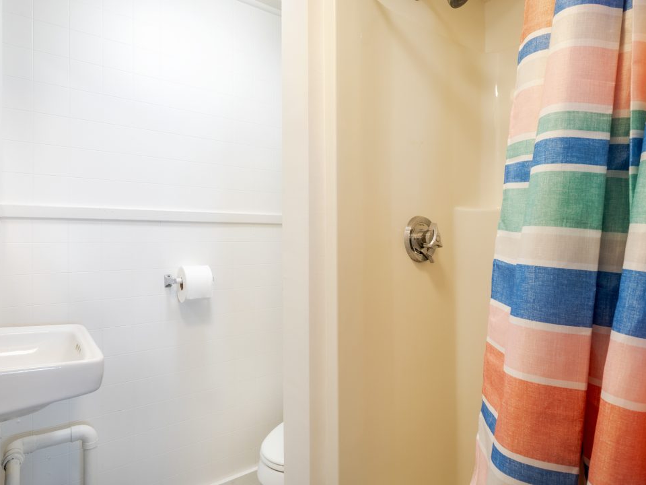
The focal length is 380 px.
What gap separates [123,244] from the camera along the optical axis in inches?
58.8

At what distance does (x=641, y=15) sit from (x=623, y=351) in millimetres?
403

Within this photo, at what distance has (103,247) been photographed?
1.45 m

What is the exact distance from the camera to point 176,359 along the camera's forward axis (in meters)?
1.61

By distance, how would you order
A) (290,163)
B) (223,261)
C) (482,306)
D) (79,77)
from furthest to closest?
1. (223,261)
2. (79,77)
3. (482,306)
4. (290,163)

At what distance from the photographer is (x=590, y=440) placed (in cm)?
52

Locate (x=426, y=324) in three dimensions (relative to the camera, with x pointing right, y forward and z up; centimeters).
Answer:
(26, 97, -21)

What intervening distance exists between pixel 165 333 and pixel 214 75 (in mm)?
1174

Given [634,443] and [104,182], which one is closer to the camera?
[634,443]

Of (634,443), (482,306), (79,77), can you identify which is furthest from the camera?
(79,77)

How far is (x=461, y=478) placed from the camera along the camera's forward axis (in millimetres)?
1030

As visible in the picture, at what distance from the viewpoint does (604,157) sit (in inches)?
19.0

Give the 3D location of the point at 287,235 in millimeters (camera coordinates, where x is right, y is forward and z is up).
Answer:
(-76, 793, 15)

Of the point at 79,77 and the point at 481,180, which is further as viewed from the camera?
the point at 79,77

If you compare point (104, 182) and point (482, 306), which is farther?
point (104, 182)

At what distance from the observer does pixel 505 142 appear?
3.52 ft

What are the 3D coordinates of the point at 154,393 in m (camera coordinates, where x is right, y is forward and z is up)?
(-0.72, 1.56, -0.64)

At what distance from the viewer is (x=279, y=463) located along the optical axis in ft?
4.44

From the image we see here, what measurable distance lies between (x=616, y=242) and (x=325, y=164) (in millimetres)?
478

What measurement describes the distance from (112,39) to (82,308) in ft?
3.51

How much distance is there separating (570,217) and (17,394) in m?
1.22

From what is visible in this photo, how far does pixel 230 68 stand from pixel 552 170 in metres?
1.63

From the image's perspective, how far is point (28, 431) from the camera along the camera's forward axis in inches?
51.5
